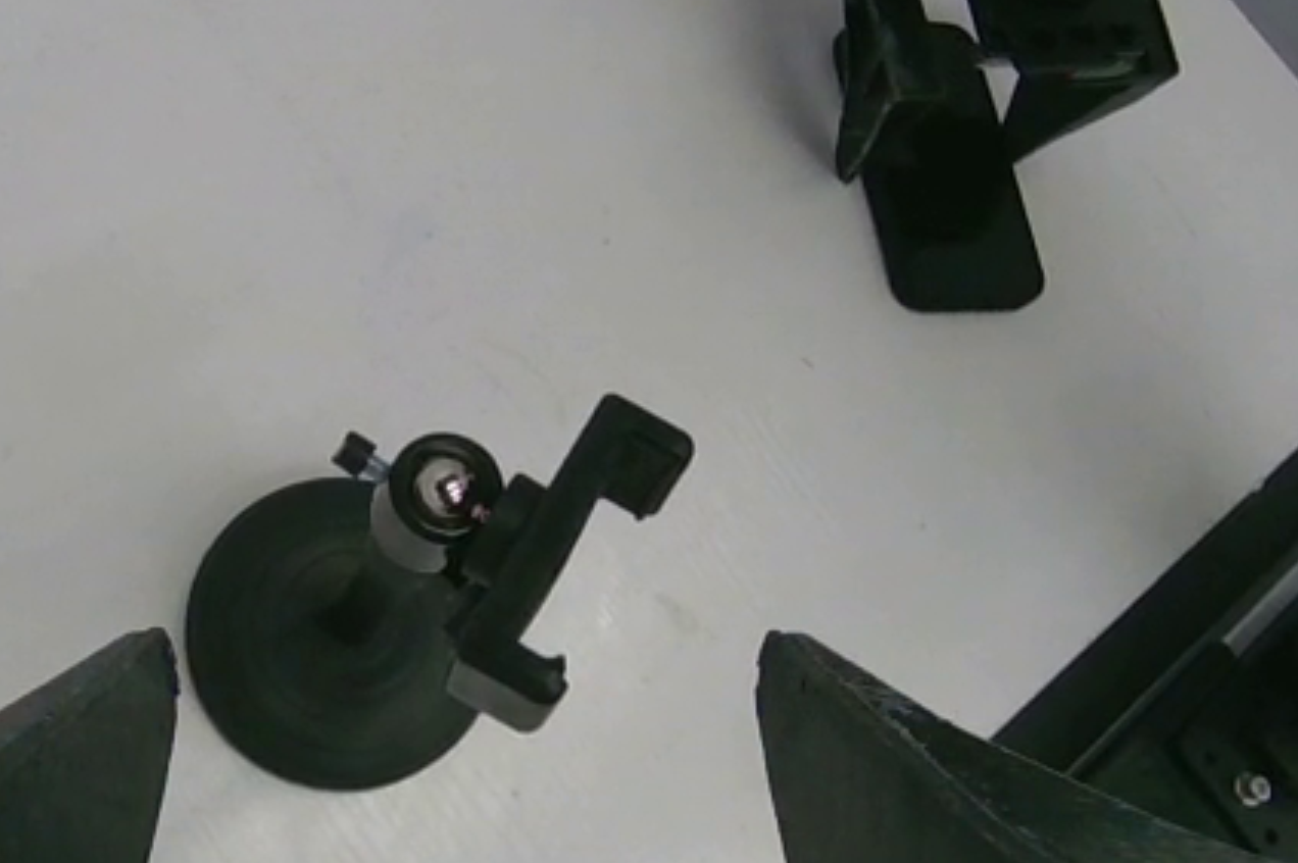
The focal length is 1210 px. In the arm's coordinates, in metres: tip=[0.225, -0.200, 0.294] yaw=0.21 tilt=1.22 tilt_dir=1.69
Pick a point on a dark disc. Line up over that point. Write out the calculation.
Dark disc: at (338, 708)
Where the gripper would land: (271, 825)
Error right in the image ≈ 0.020 m
Error up in the image ≈ 0.040 m
Image right, in the arm's axes = (cos(yaw), sin(yaw)) = (cos(0.21), sin(0.21)) = (0.978, 0.208)
Image up, in the arm's axes = (-sin(yaw), cos(yaw)) = (-0.208, 0.978)
Move = error right × image right + error up × image up = 0.020 × (0.978, 0.208) + 0.040 × (-0.208, 0.978) = (0.011, 0.043) m
Target = tip + move = (0.225, -0.200) + (0.011, 0.043) = (0.236, -0.157) m
Distance to move = √(0.011² + 0.043²) = 0.044 m
Lined up before moving (within 0.02 m)? 0.044 ≥ 0.02, so no
